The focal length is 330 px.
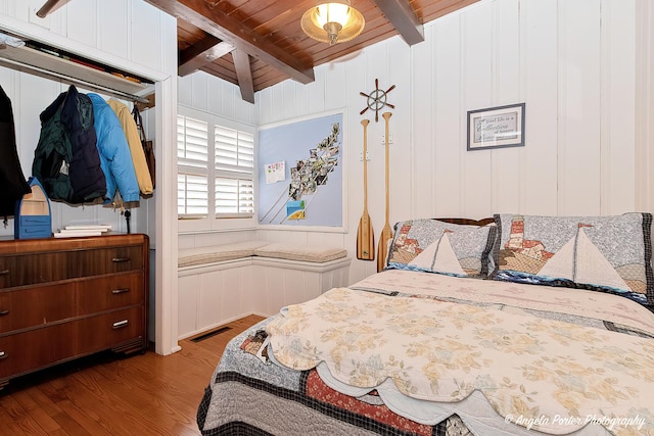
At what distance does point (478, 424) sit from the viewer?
2.47 feet

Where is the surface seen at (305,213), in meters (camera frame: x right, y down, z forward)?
(-0.23, -0.04, 3.55)

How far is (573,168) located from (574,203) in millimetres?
235

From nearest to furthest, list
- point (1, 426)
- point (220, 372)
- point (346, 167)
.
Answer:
point (220, 372)
point (1, 426)
point (346, 167)

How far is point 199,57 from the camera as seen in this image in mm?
2953

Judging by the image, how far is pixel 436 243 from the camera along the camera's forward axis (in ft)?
7.25

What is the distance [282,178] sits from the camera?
373 cm

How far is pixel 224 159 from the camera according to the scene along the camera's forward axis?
360 centimetres

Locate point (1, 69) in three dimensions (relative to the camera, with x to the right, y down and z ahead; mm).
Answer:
(-2099, -955, 2148)

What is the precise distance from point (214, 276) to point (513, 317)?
8.19 ft

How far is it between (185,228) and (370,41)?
96.9 inches

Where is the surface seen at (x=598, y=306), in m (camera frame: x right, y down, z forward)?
(1.15, 0.38, 1.41)

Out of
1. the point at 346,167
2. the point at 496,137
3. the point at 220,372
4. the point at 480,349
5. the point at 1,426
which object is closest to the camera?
the point at 480,349

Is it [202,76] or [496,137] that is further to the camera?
[202,76]

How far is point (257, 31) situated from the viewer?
9.13 feet

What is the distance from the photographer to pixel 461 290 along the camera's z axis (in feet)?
5.62

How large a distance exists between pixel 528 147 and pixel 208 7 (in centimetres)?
249

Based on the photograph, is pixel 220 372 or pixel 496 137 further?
pixel 496 137

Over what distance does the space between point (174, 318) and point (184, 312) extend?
29 cm

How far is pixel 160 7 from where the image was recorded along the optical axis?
2182mm

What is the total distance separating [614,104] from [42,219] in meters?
3.65

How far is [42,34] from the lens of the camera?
73.9 inches

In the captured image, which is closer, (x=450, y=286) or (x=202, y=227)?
(x=450, y=286)
